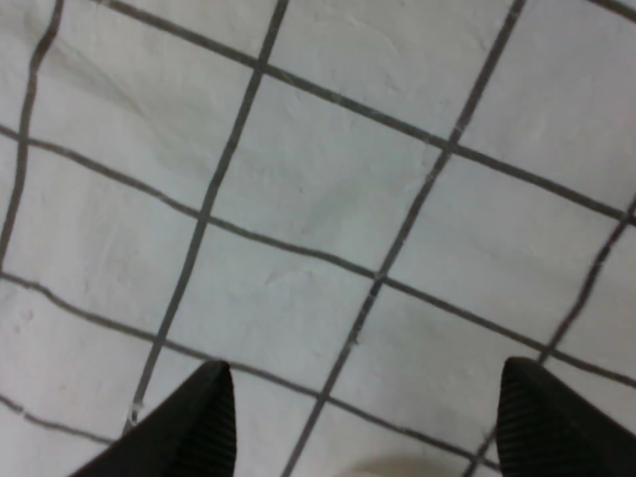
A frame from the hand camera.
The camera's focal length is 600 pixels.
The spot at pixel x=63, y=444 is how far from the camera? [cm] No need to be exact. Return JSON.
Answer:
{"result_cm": 18}
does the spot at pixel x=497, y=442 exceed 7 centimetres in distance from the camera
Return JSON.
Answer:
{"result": true}
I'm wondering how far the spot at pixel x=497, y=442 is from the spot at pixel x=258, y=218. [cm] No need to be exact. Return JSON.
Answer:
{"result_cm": 8}
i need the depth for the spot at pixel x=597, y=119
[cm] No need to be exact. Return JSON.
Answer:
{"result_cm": 14}
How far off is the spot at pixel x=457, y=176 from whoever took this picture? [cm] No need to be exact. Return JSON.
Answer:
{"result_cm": 14}
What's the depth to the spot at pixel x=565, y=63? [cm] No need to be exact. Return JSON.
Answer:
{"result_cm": 13}
